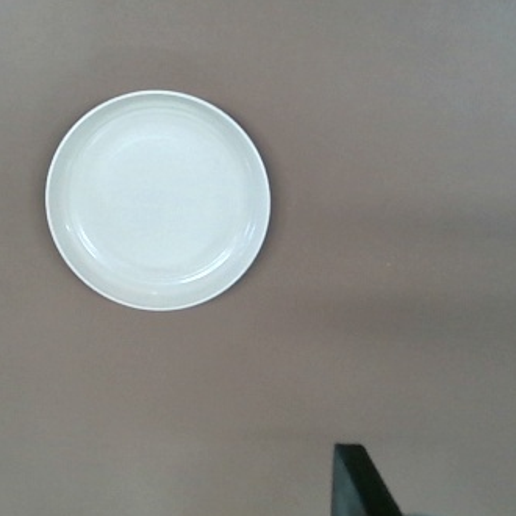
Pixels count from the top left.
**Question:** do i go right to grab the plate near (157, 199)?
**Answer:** no

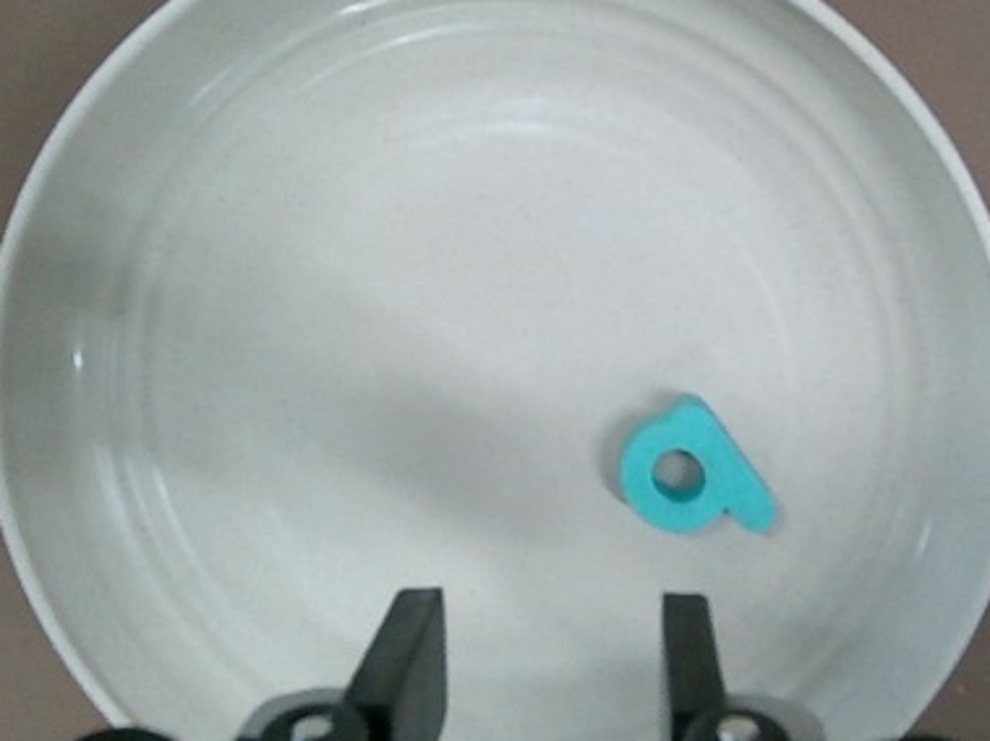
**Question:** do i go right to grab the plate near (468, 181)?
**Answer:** no

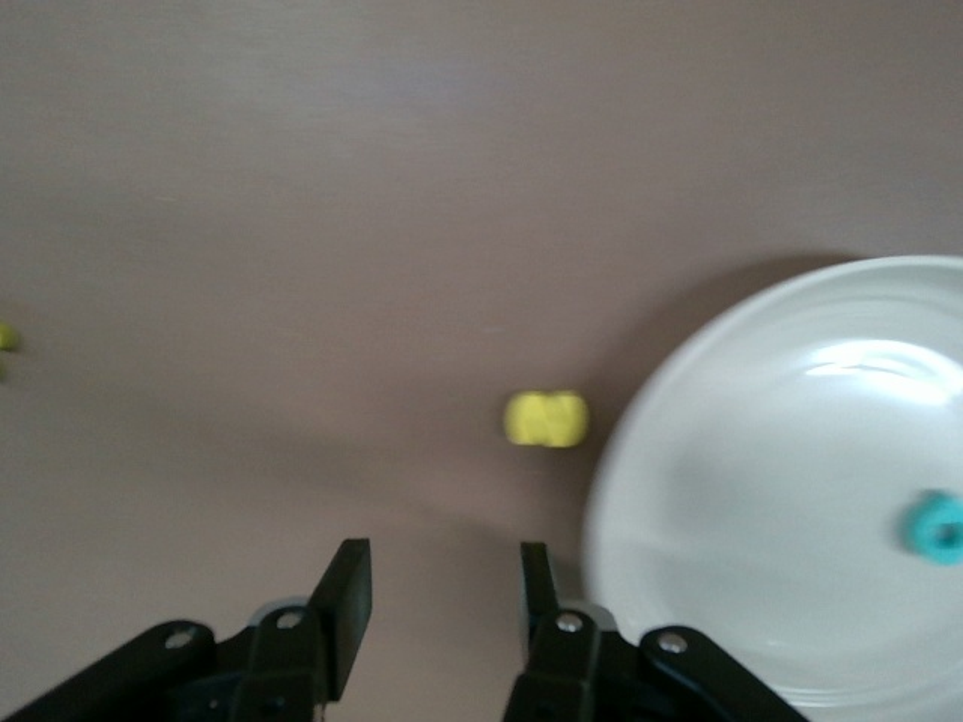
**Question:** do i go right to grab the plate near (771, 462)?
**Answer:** yes

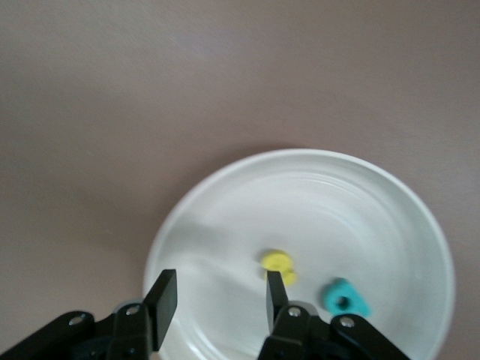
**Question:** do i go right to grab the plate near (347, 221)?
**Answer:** yes

